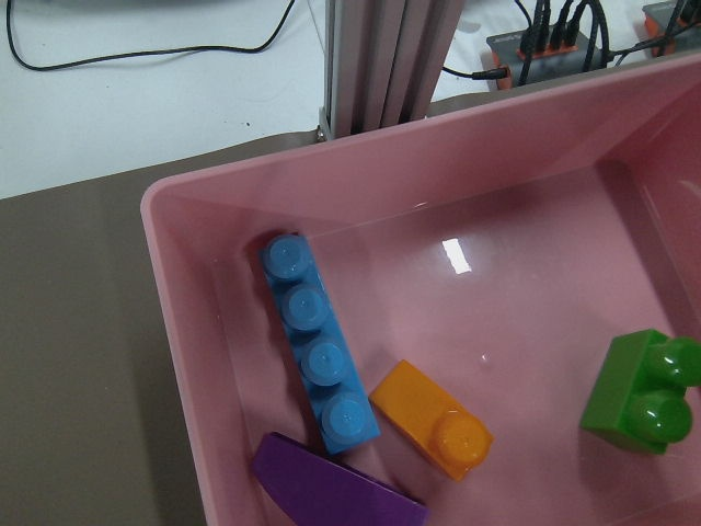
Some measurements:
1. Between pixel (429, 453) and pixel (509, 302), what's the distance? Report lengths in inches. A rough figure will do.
5 inches
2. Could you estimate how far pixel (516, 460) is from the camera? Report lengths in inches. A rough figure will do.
12 inches
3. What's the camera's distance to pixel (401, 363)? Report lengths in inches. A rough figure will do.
12 inches
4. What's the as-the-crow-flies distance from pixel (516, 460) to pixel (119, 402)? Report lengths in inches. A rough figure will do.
9 inches
